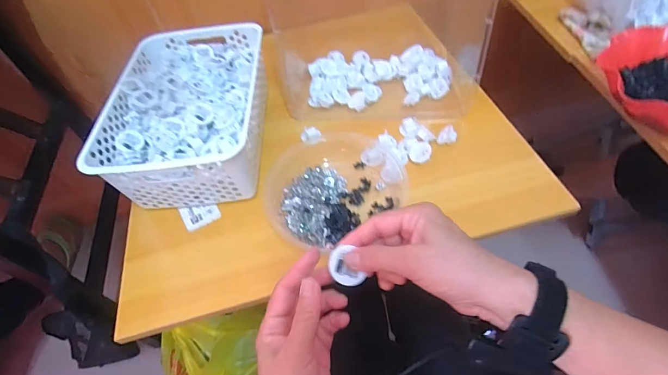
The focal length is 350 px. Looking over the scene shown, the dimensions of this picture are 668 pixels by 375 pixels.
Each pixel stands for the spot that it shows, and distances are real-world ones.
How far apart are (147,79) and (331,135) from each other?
29.6cm

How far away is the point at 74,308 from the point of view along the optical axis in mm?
604

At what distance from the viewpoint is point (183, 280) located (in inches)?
17.47

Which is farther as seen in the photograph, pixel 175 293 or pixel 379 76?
pixel 379 76

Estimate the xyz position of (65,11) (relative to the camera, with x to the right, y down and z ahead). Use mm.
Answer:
(-542, -355, 697)

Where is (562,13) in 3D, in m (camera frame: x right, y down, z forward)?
(0.460, -0.349, 0.694)

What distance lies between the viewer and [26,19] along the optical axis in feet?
2.083

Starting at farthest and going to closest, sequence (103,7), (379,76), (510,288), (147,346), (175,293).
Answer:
(147,346) → (103,7) → (379,76) → (175,293) → (510,288)

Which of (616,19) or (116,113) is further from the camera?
(616,19)

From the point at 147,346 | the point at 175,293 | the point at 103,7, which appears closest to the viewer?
the point at 175,293

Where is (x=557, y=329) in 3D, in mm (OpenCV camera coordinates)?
(148, 94, 228)

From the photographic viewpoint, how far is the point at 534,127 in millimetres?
1044

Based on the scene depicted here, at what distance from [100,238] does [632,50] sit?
3.307 ft

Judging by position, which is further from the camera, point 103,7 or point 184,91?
point 103,7

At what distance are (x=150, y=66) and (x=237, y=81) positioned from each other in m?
0.159

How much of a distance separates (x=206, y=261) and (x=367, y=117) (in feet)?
1.099

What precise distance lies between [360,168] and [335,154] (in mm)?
47

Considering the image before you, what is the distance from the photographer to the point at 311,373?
24.9 cm

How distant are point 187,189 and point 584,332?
0.436 metres

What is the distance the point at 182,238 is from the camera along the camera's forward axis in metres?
0.470

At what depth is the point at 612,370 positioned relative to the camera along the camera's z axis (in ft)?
0.721

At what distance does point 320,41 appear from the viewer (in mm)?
703

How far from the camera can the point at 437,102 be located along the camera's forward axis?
0.577 metres
